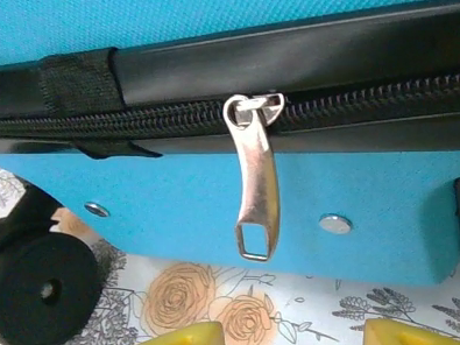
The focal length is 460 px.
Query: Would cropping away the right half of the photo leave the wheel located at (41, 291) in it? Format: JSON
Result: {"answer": "yes"}
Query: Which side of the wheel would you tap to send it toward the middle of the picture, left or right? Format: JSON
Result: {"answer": "left"}
